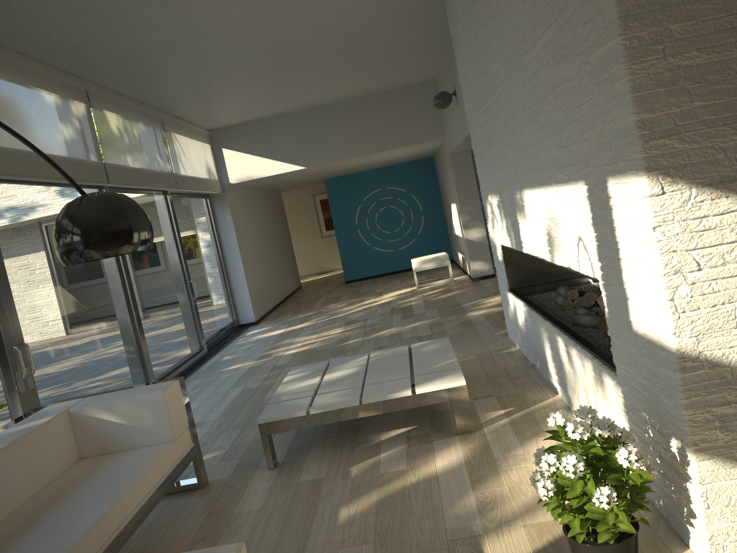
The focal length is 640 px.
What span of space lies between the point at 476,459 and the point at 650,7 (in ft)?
7.34

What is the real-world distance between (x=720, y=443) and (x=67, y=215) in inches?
82.3

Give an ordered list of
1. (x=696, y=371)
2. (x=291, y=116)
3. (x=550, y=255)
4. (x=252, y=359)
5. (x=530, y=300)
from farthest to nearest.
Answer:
(x=291, y=116)
(x=252, y=359)
(x=530, y=300)
(x=550, y=255)
(x=696, y=371)

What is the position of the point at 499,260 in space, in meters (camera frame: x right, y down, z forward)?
(1.10, -0.07, 5.33)

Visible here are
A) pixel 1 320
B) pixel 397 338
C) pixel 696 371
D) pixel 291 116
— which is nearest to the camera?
pixel 696 371

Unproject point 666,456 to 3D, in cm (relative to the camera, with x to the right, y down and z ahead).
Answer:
(104, 66, 222)

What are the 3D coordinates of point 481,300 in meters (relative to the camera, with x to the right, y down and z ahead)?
(1.40, 0.40, 7.90)

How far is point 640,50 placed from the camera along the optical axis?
1.90m

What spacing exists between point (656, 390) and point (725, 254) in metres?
0.54

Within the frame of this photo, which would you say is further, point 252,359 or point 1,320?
point 252,359

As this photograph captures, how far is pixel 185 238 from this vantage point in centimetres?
842

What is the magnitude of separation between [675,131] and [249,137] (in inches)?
329

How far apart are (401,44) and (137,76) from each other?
275 centimetres

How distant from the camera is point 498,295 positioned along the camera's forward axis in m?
8.02

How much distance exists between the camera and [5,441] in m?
2.96

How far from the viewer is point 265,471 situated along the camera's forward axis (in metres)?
3.69

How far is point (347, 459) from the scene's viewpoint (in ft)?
11.9

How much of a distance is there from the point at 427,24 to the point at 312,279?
10210mm

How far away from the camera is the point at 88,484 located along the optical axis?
298 centimetres

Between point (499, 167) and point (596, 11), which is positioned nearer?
point (596, 11)

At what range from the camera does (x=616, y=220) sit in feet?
7.40

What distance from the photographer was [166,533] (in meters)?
3.15

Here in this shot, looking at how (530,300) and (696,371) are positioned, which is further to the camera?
(530,300)
